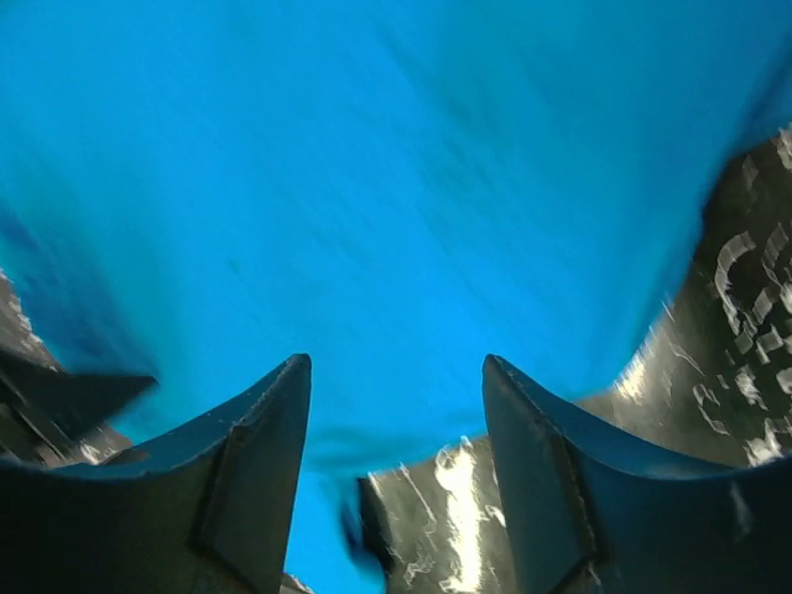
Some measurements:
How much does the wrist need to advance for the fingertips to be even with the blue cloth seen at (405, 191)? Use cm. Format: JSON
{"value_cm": 12.2}
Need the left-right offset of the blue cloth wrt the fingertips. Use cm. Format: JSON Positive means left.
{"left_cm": -0.4}
